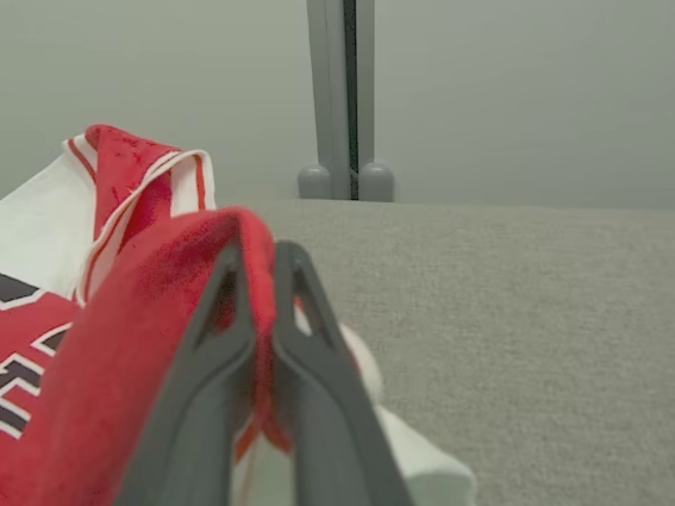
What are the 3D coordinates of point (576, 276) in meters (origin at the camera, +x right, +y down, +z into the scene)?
(0.118, 0.011, 0.308)

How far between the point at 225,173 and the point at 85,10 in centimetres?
23.9

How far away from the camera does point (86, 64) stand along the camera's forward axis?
64.2 centimetres

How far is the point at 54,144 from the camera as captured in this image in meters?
0.702

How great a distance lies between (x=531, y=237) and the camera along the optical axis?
1.129ft

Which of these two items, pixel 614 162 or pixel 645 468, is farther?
pixel 614 162

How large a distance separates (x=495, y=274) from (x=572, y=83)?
1.211 ft

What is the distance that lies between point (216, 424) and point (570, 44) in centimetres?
60.0

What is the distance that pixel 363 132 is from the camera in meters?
0.661

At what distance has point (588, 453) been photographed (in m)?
0.217

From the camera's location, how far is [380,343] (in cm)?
26.3

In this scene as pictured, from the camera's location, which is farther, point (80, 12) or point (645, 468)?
point (80, 12)

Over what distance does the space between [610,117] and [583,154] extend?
44mm

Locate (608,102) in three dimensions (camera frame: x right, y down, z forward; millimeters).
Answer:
(265, -148, 601)

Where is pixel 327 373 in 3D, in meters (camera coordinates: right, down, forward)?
(-0.001, 0.015, 0.075)

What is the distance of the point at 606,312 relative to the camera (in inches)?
11.05

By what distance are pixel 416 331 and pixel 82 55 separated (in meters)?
0.557

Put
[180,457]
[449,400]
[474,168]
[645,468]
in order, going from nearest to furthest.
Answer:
[180,457], [645,468], [449,400], [474,168]

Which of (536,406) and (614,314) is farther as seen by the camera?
(614,314)

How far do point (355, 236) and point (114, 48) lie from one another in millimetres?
440

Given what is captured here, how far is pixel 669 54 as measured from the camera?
56.9 centimetres

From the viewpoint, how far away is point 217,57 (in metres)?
0.622

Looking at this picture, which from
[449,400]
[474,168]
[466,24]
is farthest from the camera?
[474,168]
